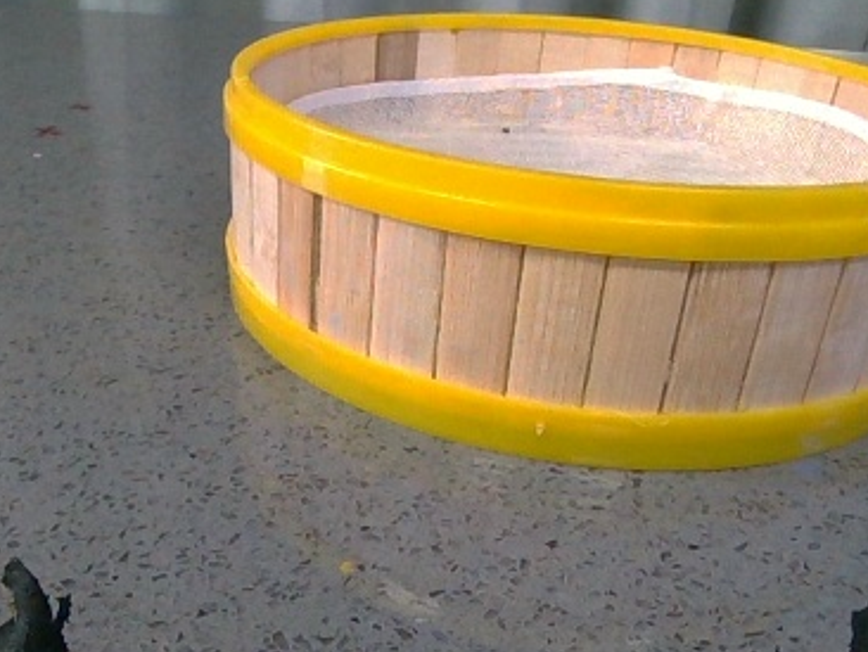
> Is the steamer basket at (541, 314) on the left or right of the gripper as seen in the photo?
Right
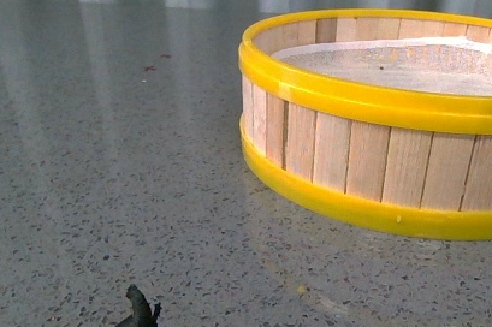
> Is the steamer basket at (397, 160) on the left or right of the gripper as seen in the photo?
Right
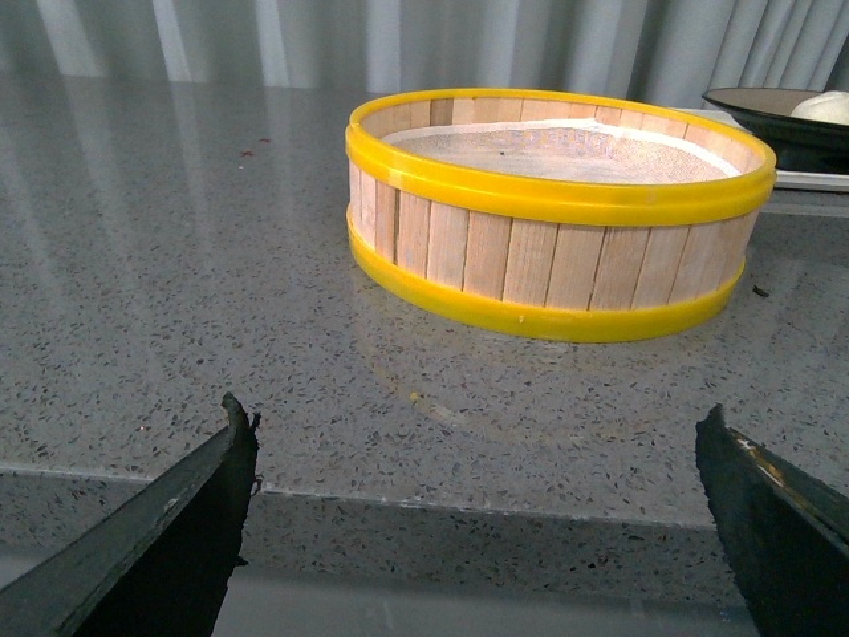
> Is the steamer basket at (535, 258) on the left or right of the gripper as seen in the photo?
Right
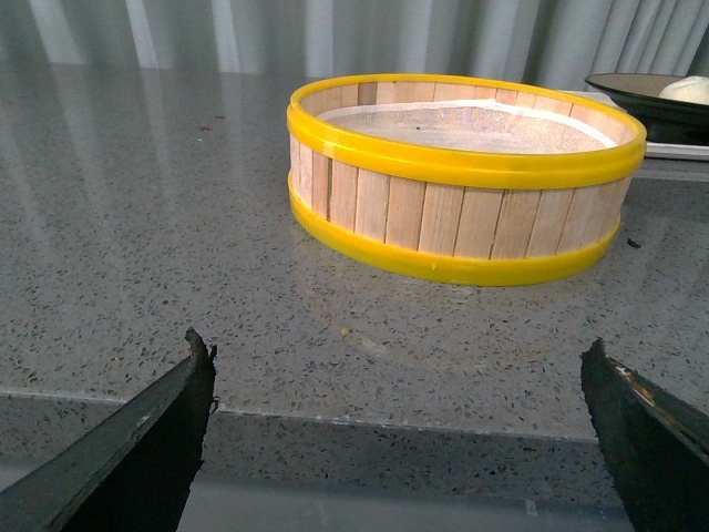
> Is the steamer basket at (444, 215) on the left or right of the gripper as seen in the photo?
Right
